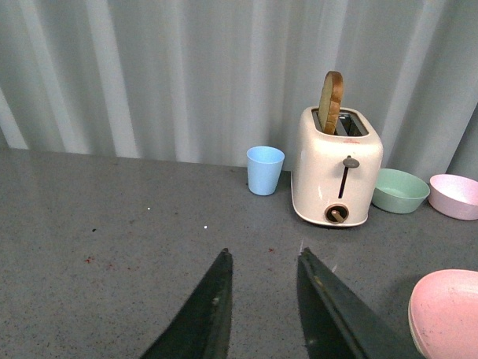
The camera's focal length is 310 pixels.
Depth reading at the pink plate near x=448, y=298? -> about 42.0 centimeters
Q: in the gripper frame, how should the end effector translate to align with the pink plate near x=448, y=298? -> right by 28.2 centimeters, down by 26.4 centimeters
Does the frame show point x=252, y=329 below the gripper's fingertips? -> yes
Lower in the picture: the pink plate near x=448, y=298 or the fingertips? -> the pink plate near x=448, y=298
